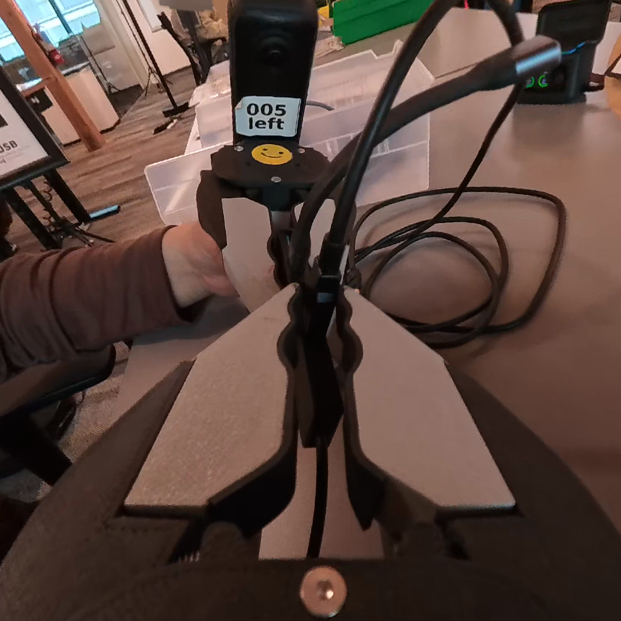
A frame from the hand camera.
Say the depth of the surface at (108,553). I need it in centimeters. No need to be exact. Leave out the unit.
6

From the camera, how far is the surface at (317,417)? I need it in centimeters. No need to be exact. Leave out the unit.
14

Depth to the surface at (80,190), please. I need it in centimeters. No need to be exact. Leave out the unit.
382

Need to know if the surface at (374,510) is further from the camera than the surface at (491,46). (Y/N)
N.

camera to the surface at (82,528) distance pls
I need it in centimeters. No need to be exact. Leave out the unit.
6

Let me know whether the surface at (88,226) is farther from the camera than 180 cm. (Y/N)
Y.

